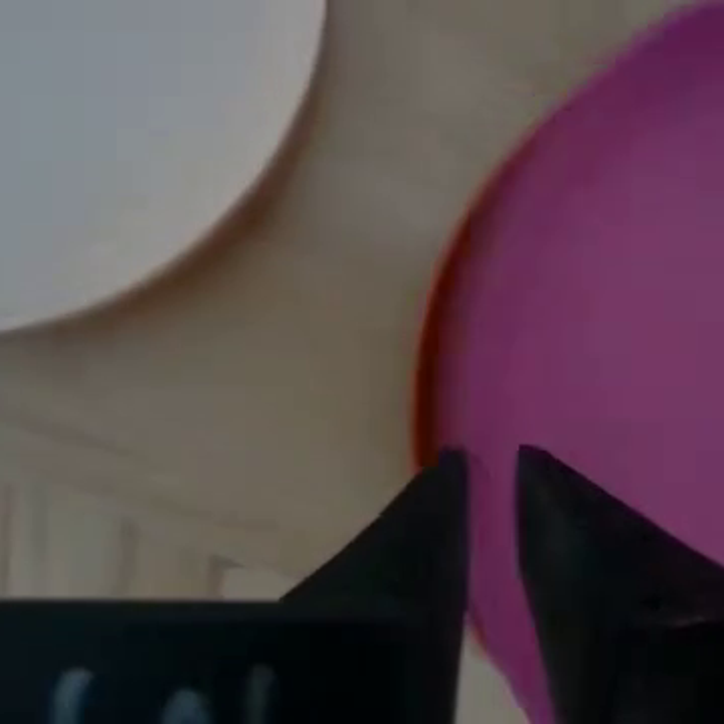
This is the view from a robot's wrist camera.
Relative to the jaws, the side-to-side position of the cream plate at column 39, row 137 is 11 cm left.
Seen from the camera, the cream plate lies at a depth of 17 cm.
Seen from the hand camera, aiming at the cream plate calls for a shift up.
